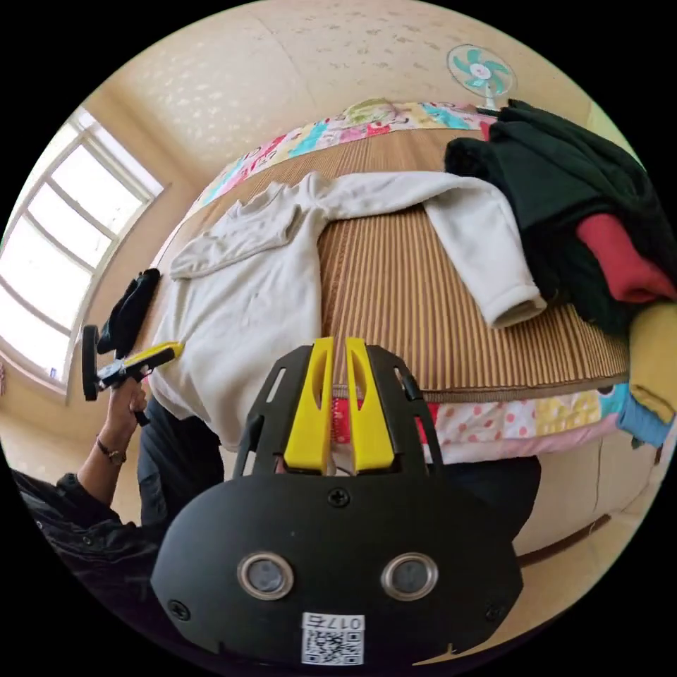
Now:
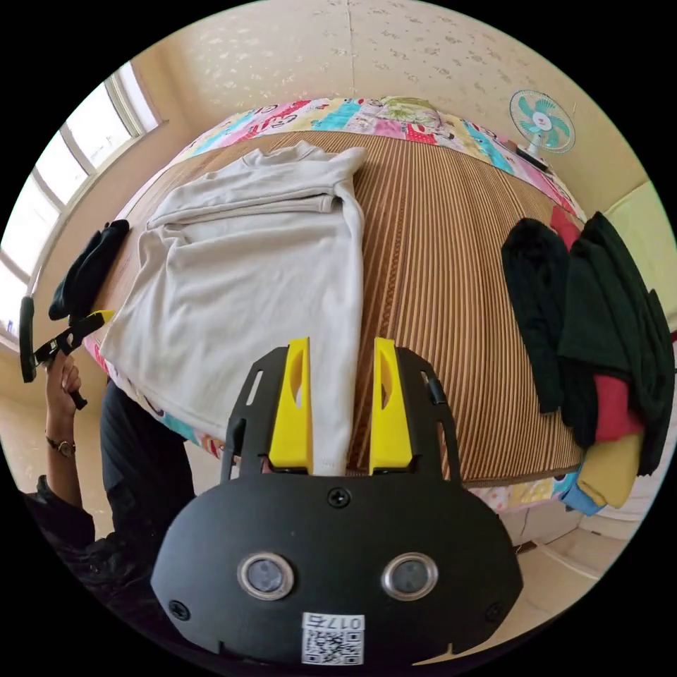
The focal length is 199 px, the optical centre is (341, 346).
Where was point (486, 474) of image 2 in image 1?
[482, 399]
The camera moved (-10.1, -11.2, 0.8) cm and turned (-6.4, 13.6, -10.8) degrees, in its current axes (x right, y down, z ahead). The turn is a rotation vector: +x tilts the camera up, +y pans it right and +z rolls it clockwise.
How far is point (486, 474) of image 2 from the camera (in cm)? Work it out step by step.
Same point in image 1: (482, 399)
Lens distortion: too large to triangulate
Depth by eye ≈ 18.3 cm
